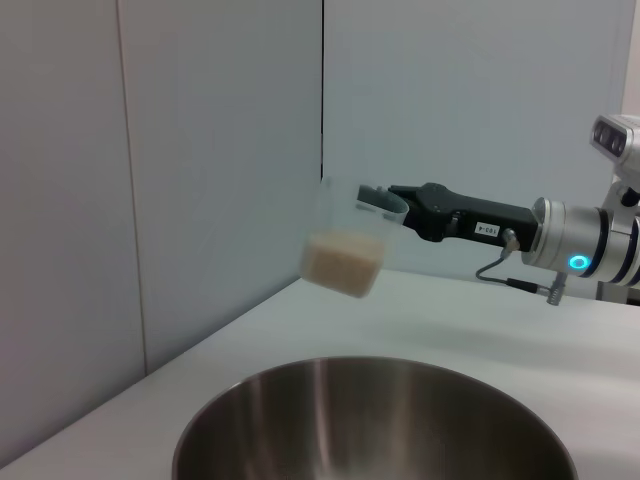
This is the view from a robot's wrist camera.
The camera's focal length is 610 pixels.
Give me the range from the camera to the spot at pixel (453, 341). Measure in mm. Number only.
684
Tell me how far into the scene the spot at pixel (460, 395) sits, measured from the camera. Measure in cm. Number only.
41.3
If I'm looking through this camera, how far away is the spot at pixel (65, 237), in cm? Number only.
50.6
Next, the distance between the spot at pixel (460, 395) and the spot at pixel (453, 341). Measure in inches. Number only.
10.9
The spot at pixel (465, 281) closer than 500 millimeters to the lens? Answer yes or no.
no
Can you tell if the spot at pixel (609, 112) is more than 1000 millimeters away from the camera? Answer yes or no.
no
